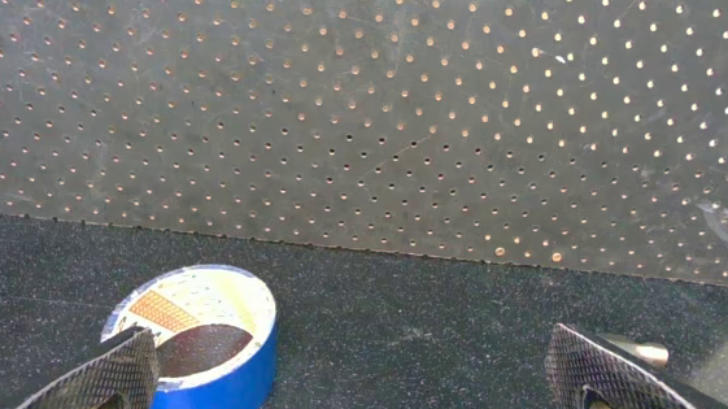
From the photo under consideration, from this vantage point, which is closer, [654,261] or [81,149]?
[81,149]

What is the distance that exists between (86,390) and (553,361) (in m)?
0.095

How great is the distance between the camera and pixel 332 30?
0.305 metres

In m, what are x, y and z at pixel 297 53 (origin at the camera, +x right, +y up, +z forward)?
(-0.049, 0.111, 0.312)

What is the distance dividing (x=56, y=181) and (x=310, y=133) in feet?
0.750

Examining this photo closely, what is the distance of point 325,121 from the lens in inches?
13.07

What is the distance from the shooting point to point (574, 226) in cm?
36.7

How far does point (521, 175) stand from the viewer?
34.9 centimetres

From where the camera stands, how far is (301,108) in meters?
0.329

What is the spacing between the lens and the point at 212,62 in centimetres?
31.5

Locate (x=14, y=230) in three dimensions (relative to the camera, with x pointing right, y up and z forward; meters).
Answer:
(-0.302, -0.022, 0.357)

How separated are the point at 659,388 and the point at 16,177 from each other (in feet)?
1.500

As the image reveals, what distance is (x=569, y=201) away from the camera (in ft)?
1.172

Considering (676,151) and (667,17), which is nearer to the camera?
(667,17)

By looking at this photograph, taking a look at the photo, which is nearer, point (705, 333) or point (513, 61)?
point (513, 61)

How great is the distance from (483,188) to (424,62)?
11.3 cm

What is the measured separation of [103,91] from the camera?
0.326m
